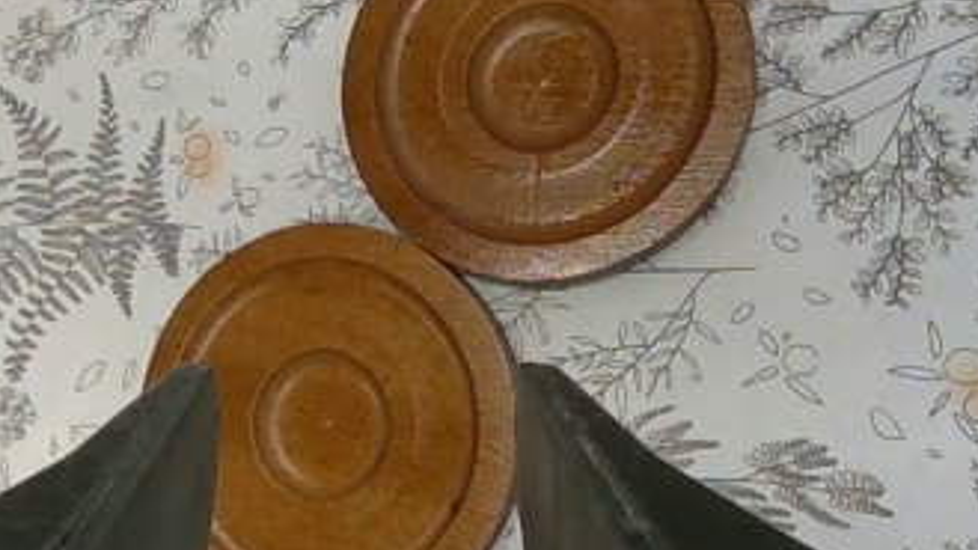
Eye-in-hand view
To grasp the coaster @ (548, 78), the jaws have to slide right.
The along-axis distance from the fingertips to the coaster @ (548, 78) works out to fifteen centimetres.
